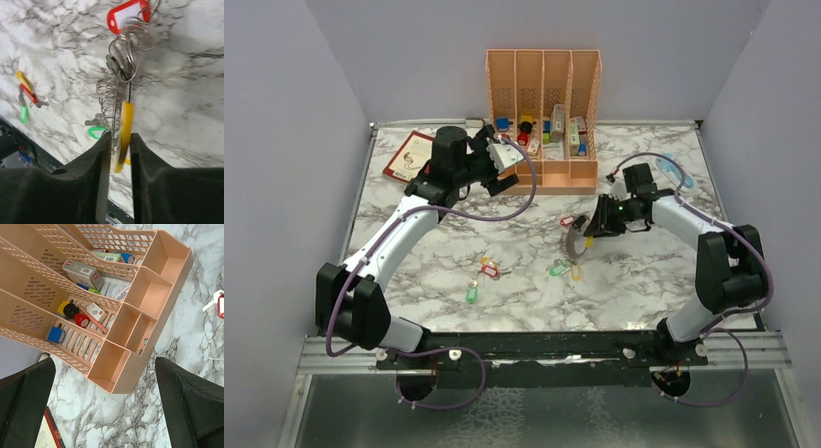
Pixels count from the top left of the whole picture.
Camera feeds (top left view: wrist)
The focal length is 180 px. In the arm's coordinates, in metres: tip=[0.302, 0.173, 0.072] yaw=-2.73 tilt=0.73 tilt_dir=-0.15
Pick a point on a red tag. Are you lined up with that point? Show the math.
Red tag: at (127, 14)
Where the gripper would land if it went straight down: (155, 108)
Offset right in the picture ≈ -0.032 m
Offset up in the picture ≈ 0.085 m
Picture right, in the arm's axes = (cos(yaw), sin(yaw)) = (cos(-2.73), sin(-2.73)) = (-0.916, -0.400)
Picture up, in the arm's axes = (-sin(yaw), cos(yaw)) = (0.400, -0.916)
Move = offset right × picture right + offset up × picture up = -0.032 × (-0.916, -0.400) + 0.085 × (0.400, -0.916) = (0.063, -0.065) m
New position = tip + move = (0.302, 0.173) + (0.063, -0.065) = (0.365, 0.108) m
Distance to move = √(0.063² + (-0.065)²) = 0.091 m
Lined up (within 0.02 m)? 0.091 ≥ 0.02, so no
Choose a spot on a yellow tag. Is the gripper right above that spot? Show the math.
Yellow tag: at (126, 122)
Where the gripper would land if it went straight down: (155, 108)
Offset right in the picture ≈ 0.010 m, after correcting for the viewing angle (in raw pixels, the point is left of the landing spot)
Offset up in the picture ≈ 0.020 m, after correcting for the viewing angle (in raw pixels, the point is below the landing spot)
Picture right, in the arm's axes = (cos(yaw), sin(yaw)) = (cos(-2.73), sin(-2.73)) = (-0.916, -0.400)
Picture up, in the arm's axes = (-sin(yaw), cos(yaw)) = (0.400, -0.916)
Move = offset right × picture right + offset up × picture up = 0.010 × (-0.916, -0.400) + 0.020 × (0.400, -0.916) = (-0.001, -0.022) m
New position = tip + move = (0.302, 0.173) + (-0.001, -0.022) = (0.301, 0.151) m
Distance to move = √((-0.001)² + (-0.022)²) = 0.022 m
Lined up (within 0.02 m)? 0.022 ≥ 0.02, so no
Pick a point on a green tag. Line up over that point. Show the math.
Green tag: at (95, 132)
Where the gripper would land if it went straight down: (155, 108)
Offset right in the picture ≈ -0.096 m
Offset up in the picture ≈ -0.072 m
Picture right, in the arm's axes = (cos(yaw), sin(yaw)) = (cos(-2.73), sin(-2.73)) = (-0.916, -0.400)
Picture up, in the arm's axes = (-sin(yaw), cos(yaw)) = (0.400, -0.916)
Move = offset right × picture right + offset up × picture up = -0.096 × (-0.916, -0.400) + (-0.072) × (0.400, -0.916) = (0.059, 0.104) m
New position = tip + move = (0.302, 0.173) + (0.059, 0.104) = (0.361, 0.277) m
Distance to move = √(0.059² + 0.104²) = 0.120 m
Lined up before the move (within 0.02 m)? 0.120 ≥ 0.02, so no
